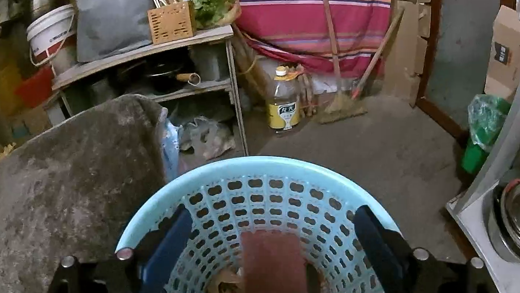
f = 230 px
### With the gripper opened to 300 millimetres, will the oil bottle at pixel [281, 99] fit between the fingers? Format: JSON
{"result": true}

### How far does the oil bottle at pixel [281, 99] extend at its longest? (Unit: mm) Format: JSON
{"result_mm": 326}

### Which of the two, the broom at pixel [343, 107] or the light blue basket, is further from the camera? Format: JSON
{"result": "broom"}

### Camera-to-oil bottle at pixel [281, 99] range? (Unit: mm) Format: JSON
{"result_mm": 1048}

